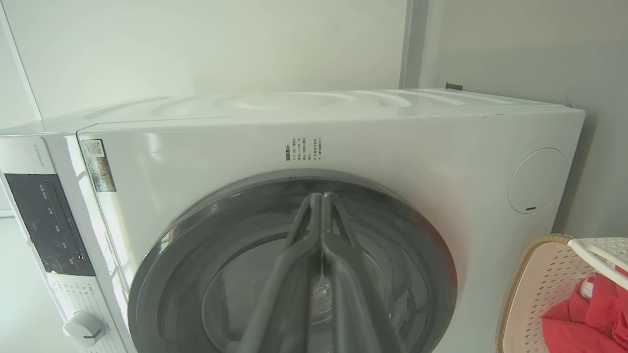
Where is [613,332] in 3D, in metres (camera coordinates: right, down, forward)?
(0.384, 0.200, 0.317)

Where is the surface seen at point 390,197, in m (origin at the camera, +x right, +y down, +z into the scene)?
(0.104, 0.028, 0.383)

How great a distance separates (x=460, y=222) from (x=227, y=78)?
2.677 ft

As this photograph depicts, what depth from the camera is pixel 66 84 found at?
35.93 inches

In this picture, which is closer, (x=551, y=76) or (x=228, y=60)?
(x=551, y=76)

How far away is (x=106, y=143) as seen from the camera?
0.360 metres

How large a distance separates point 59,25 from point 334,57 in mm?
795

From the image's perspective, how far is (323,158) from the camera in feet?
1.269

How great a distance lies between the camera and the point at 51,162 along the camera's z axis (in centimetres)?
41.6

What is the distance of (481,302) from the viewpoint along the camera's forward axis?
0.493 metres

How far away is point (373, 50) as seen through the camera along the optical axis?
0.960 m

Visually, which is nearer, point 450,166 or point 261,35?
point 450,166

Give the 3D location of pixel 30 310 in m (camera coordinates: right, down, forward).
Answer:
(-1.074, 0.508, 1.080)

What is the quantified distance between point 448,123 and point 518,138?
0.117 metres

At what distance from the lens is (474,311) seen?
50.0cm

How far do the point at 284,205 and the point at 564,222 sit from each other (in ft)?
1.606

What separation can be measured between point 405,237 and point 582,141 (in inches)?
13.34

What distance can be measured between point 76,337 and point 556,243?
0.758 m

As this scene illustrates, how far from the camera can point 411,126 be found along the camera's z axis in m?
0.387

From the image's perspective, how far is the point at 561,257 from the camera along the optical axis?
37.4cm

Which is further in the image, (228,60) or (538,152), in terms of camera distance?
(228,60)
